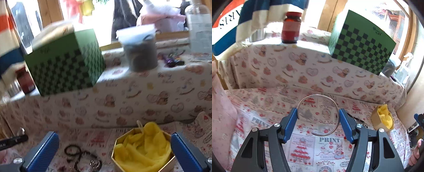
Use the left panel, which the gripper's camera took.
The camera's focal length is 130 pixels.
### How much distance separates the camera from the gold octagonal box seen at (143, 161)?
20.7 centimetres

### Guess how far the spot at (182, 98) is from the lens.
27.8 centimetres

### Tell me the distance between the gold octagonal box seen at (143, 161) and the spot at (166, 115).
14.9 centimetres

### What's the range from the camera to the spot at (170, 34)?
36.7 centimetres

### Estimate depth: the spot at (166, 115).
31.0 centimetres

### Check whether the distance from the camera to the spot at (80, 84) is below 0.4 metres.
yes

